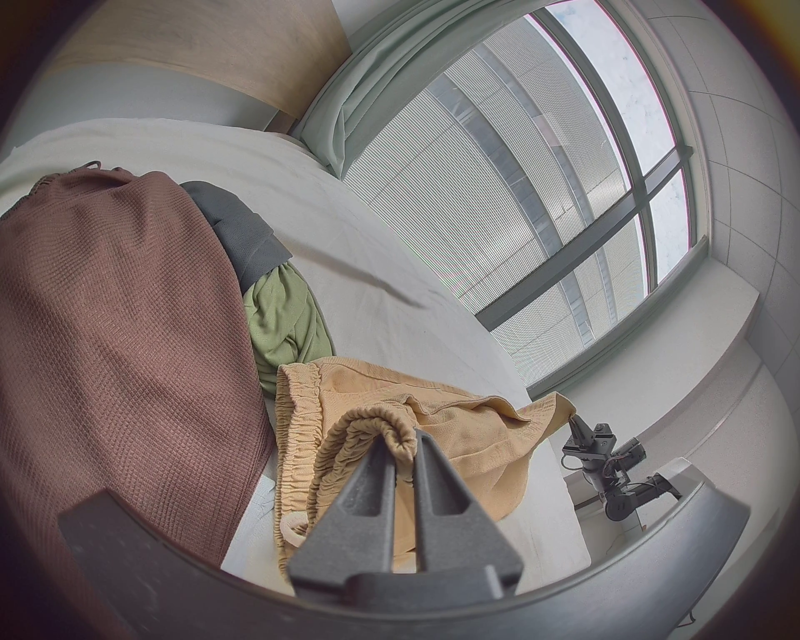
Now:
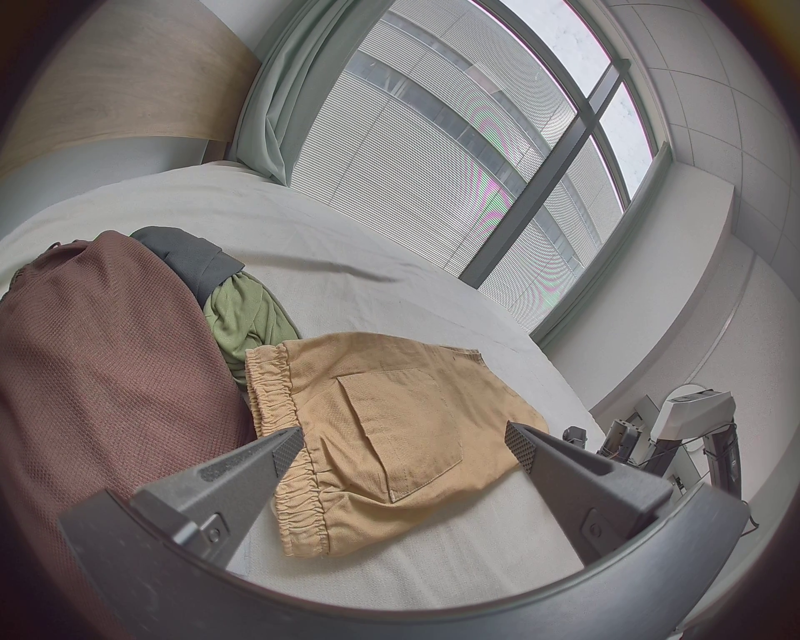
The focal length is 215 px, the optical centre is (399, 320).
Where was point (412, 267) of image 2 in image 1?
[437, 296]
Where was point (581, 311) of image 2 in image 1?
[581, 378]
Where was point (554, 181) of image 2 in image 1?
[592, 249]
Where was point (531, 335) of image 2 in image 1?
[528, 390]
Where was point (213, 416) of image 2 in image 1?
[233, 424]
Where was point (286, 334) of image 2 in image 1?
[323, 347]
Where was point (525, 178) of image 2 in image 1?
[561, 235]
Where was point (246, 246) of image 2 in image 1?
[294, 232]
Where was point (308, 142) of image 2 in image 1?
[372, 144]
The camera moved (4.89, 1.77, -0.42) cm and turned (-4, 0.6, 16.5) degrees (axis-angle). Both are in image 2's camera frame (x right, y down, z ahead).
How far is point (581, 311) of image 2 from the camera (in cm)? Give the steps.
Match in image 1: (581, 378)
Lens distortion: too large to triangulate
Depth ≈ 156.5 cm
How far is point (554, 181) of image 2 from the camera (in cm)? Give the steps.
Match in image 1: (592, 249)
Lens distortion: too large to triangulate
Depth ≈ 102.8 cm
